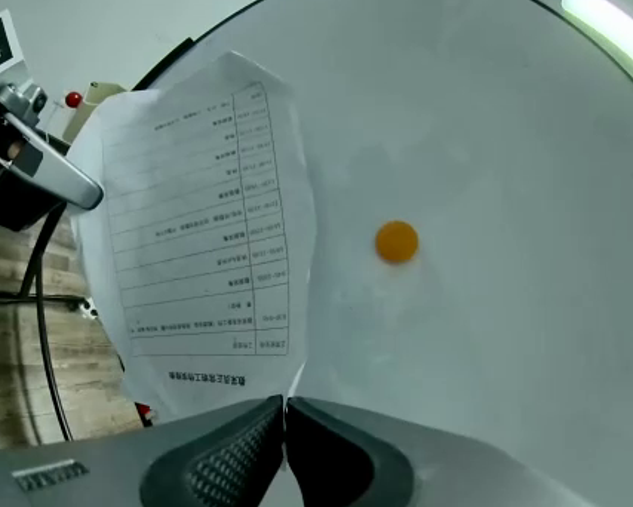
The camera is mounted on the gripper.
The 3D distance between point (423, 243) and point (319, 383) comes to thirteen centimetres.
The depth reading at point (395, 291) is sixteen centimetres.
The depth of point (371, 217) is eighteen centimetres.
